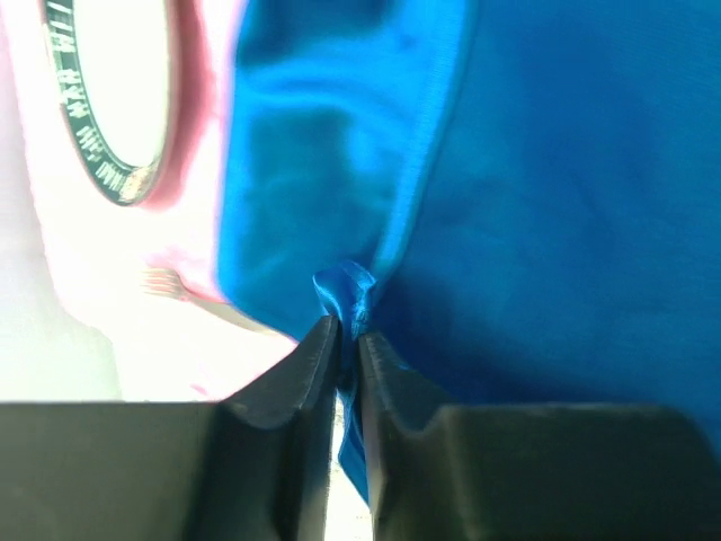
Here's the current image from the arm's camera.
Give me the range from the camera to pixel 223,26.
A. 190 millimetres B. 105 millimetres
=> A
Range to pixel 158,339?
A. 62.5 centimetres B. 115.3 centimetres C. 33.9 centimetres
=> C
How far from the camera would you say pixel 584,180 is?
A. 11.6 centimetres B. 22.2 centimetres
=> A
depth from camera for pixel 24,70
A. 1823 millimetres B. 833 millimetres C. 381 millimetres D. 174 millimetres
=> C
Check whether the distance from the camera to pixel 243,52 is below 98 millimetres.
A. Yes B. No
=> B
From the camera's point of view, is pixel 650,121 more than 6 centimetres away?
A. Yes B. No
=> A
